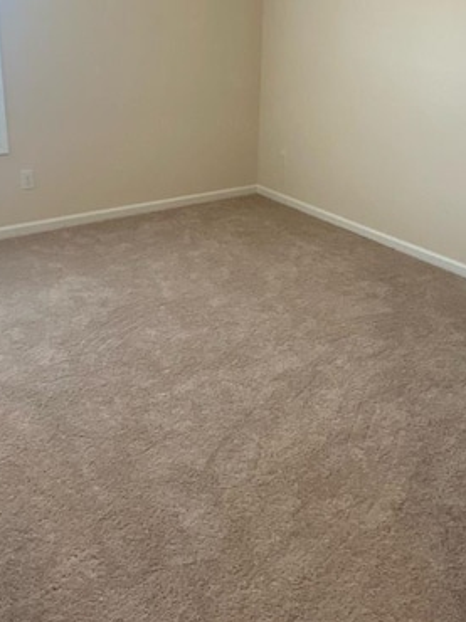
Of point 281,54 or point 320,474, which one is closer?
point 320,474

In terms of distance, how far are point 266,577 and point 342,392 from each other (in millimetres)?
864

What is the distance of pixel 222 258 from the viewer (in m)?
3.62

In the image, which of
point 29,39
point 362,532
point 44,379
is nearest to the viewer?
point 362,532

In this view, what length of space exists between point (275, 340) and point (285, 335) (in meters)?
0.06

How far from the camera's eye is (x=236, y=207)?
177 inches

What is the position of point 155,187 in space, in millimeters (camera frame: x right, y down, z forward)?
(-559, -922, 4316)

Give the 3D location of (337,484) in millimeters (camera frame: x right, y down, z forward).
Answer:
(330, 510, 2039)

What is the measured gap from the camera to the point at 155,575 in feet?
5.76

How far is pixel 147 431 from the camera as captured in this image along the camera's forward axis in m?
2.25

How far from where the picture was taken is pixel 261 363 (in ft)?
8.61

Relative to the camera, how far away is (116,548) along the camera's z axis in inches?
72.1

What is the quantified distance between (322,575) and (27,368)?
1.42 metres

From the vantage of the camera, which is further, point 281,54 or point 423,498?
point 281,54

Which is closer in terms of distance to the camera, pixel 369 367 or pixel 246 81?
pixel 369 367

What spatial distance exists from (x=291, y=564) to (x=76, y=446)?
2.68 ft

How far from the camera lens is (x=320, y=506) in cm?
196

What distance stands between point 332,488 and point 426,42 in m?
2.50

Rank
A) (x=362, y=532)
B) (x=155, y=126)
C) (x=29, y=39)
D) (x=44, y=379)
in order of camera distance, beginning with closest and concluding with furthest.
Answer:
(x=362, y=532) < (x=44, y=379) < (x=29, y=39) < (x=155, y=126)

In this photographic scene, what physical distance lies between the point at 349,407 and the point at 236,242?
67.5 inches

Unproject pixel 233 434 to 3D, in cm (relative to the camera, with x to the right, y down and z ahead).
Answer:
(1, 39, 224)

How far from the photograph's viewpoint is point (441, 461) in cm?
214

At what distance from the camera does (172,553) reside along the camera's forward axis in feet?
5.95
